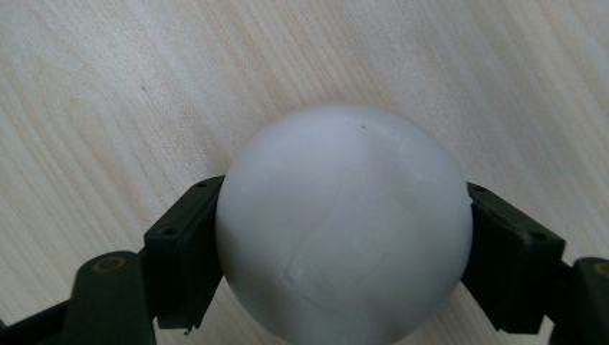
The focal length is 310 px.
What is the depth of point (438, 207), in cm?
6.9
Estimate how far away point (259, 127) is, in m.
0.11
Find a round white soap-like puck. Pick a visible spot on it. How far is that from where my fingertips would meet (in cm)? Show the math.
Where the fingertips would meet: at (328, 190), depth ≈ 11.2 cm
Round white soap-like puck: at (343, 219), depth ≈ 6.7 cm
Ahead = object depth - fingertip depth = 6.7 - 11.2 = -4.5 cm
Right of the fingertips ≈ 0.0 cm
Down from the fingertips ≈ 0.3 cm
Straight-line distance = √(ahead² + right² + down²) = √((-4.5)² + 0.0² + 0.3²) = 4.5 cm
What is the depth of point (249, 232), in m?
0.07
